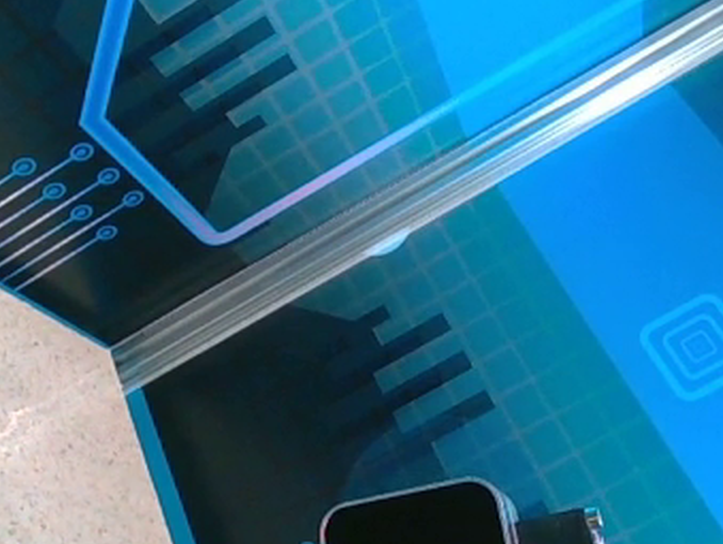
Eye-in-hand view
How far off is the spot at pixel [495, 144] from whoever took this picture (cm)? Approximately 81.3 cm.
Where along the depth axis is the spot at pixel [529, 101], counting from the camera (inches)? Approximately 32.2 in.
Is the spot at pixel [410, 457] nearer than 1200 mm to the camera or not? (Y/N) Y.
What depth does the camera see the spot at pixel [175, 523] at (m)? Approximately 0.753 m.
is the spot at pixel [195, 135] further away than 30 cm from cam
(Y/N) Y.
